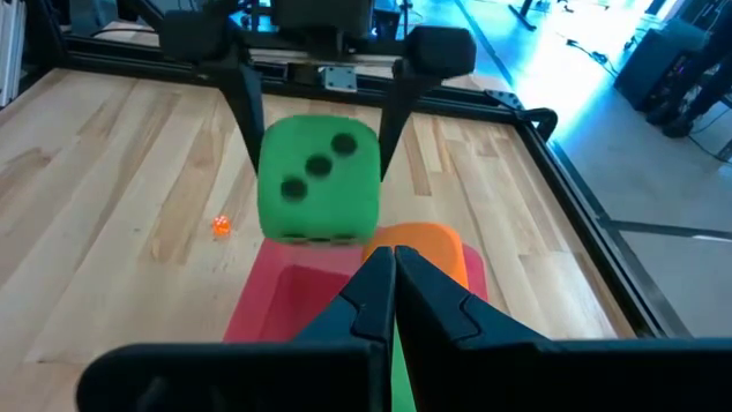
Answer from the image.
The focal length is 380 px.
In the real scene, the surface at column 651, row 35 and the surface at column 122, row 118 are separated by 367.0 centimeters, point to point.
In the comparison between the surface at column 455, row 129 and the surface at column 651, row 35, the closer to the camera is the surface at column 455, row 129.
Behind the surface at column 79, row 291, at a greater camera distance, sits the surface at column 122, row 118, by 17.2 centimeters.
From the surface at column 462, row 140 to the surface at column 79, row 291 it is 51.3 centimeters.
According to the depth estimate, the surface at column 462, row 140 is 59.2 centimeters from the camera.
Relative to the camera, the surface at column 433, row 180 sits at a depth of 50.4 centimeters.
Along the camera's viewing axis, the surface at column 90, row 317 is 30.0 centimeters out.
